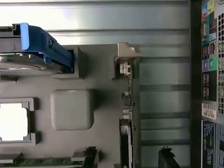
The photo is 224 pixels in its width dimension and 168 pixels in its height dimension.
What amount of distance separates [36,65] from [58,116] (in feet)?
0.162

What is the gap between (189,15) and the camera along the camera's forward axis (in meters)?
0.271

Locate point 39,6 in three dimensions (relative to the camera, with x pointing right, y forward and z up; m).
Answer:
(-0.101, 0.286, 0.109)

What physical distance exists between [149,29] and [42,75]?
0.163m

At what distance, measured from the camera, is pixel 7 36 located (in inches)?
5.09

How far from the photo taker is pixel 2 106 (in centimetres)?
26.2

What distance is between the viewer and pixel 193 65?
265mm

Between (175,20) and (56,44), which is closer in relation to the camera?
(56,44)

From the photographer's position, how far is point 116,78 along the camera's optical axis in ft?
0.874

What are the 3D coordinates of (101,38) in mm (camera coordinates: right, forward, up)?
(-15, 284, 64)

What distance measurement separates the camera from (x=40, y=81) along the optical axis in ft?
0.911

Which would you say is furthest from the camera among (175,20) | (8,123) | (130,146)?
(175,20)

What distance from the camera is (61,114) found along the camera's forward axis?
13.7cm

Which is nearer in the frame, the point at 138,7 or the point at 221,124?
the point at 221,124

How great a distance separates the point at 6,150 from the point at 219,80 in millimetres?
290

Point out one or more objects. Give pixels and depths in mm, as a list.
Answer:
- gpu [127, 134]: 202 mm
- grey tray [102, 73]: 278 mm

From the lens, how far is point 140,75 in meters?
0.283

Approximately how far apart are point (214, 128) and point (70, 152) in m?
0.202
